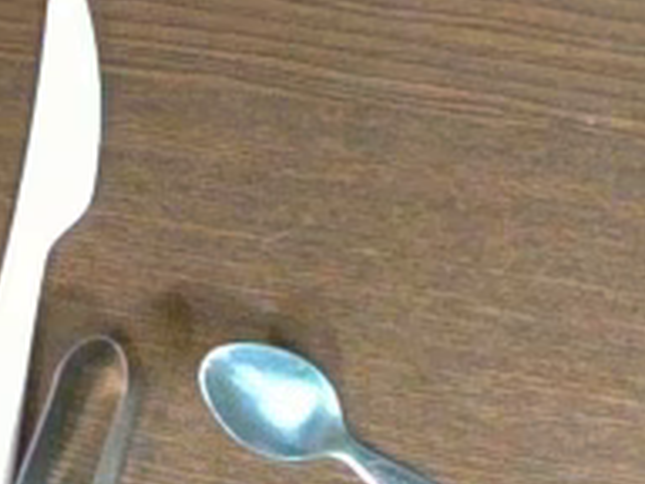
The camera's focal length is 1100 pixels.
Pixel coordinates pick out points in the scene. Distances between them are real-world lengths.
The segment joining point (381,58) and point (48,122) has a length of 11 cm.
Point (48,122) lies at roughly 34 cm from the camera.
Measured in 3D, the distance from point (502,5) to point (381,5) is 4 cm.
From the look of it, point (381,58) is 33 cm from the camera.
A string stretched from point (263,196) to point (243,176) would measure 1 cm.
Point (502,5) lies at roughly 33 cm from the camera.
